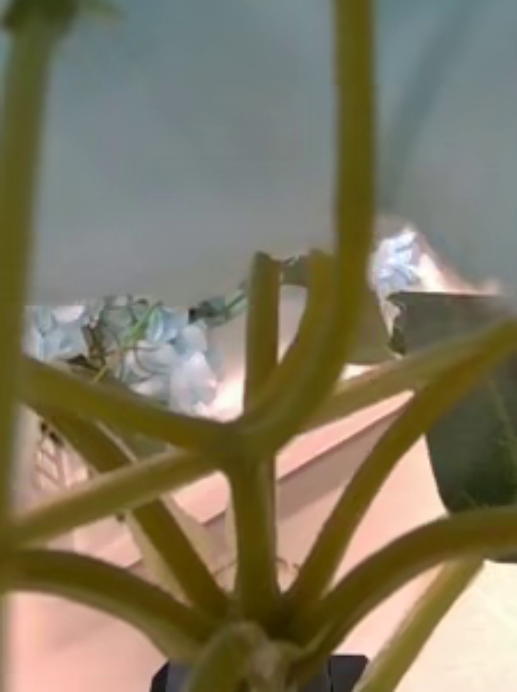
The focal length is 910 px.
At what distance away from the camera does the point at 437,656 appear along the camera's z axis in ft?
1.581

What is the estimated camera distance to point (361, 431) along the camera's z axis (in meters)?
0.603

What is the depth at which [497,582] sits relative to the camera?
0.493 meters

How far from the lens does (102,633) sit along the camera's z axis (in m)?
0.589
